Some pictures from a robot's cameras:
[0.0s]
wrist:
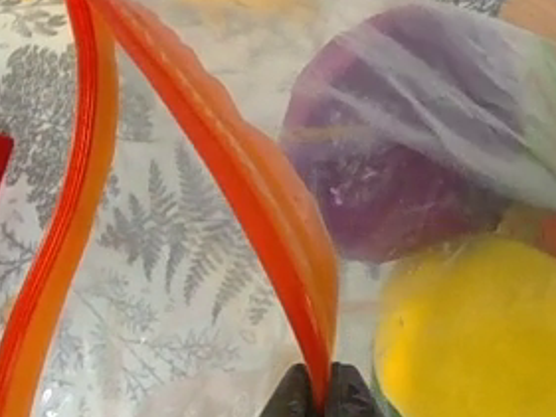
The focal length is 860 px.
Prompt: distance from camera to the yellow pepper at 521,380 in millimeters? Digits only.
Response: 205

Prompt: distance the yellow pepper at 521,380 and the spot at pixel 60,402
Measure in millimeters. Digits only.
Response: 306

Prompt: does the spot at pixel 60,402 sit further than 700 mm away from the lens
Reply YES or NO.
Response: NO

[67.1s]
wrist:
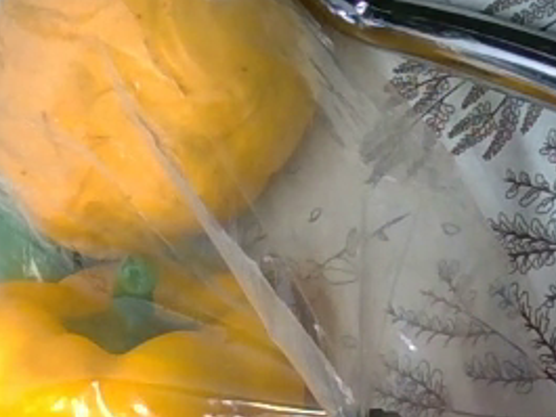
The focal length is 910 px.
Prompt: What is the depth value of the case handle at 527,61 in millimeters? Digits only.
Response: 157

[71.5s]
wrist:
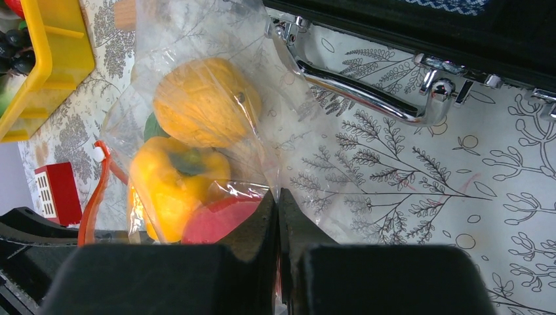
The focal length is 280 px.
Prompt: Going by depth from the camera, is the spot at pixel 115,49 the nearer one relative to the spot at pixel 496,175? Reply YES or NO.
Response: NO

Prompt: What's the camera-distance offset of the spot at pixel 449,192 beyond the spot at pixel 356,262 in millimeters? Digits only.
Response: 123

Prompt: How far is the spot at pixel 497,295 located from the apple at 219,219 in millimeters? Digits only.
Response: 157

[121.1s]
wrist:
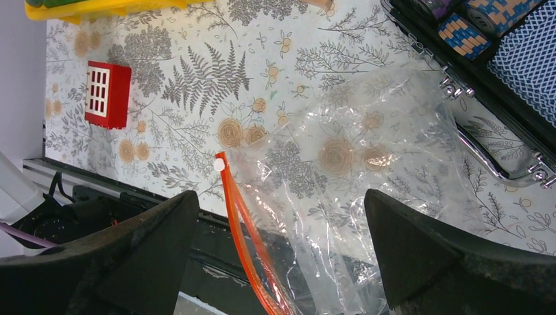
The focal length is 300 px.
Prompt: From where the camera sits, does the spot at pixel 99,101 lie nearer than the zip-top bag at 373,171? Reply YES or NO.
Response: NO

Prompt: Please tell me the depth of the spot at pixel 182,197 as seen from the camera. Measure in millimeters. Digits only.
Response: 133

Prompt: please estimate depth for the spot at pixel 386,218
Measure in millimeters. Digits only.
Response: 121

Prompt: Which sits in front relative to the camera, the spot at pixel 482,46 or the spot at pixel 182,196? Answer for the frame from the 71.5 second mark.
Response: spot at pixel 482,46

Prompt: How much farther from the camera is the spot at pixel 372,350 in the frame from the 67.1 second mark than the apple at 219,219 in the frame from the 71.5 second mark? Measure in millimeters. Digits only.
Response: 31

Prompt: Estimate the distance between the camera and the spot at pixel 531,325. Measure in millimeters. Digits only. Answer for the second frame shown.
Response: 170

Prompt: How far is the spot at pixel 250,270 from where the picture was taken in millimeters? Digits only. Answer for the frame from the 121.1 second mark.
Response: 291

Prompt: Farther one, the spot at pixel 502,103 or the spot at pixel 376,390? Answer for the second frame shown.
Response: spot at pixel 376,390

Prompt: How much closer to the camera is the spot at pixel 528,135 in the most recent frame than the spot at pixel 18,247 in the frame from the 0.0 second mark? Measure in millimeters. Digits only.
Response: 258

